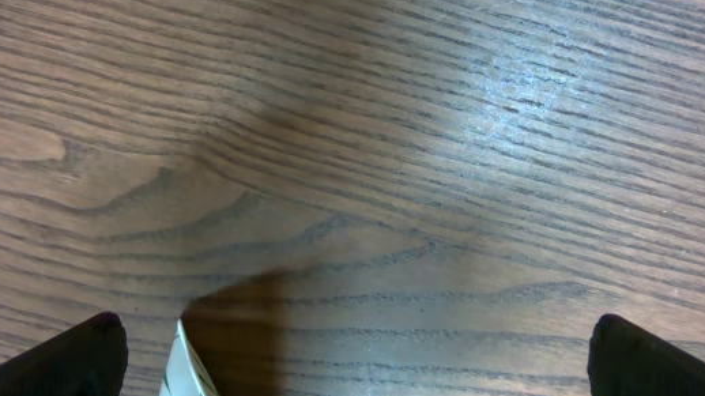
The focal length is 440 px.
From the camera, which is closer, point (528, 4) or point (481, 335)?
point (528, 4)

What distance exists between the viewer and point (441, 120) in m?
0.141

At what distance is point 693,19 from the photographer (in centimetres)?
12.9

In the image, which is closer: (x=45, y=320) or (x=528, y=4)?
(x=528, y=4)

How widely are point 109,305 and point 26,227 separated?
0.136 feet

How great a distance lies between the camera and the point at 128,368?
7.6cm

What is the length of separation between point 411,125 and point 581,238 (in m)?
0.067

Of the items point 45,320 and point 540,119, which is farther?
point 45,320

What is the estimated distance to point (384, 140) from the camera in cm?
14.4

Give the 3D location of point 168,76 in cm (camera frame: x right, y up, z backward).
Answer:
(-6.1, 4.0, -14.5)

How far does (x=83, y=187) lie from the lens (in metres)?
0.156

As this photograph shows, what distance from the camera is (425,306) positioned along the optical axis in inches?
6.12

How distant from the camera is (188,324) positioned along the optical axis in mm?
164

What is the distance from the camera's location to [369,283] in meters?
0.155

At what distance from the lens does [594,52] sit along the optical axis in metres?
0.133

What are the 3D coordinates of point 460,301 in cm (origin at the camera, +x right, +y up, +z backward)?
(3.7, -3.6, -15.4)

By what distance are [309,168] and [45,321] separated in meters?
0.121

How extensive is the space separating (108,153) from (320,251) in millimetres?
81

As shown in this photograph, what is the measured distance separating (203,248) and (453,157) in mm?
92

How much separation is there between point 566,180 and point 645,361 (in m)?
0.081

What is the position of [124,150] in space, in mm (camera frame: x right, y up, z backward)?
(-79, 17, -151)
